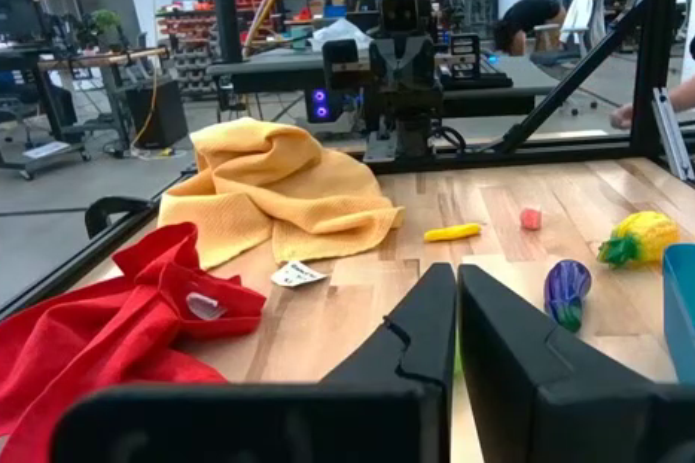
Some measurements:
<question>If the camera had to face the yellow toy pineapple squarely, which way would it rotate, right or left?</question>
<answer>Right</answer>
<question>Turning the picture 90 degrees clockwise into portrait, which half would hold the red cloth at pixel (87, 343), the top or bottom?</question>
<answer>Top</answer>
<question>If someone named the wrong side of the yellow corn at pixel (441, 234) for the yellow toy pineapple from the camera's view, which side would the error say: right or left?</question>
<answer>Left</answer>
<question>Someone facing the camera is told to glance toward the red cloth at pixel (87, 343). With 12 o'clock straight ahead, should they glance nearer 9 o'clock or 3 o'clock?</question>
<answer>3 o'clock</answer>
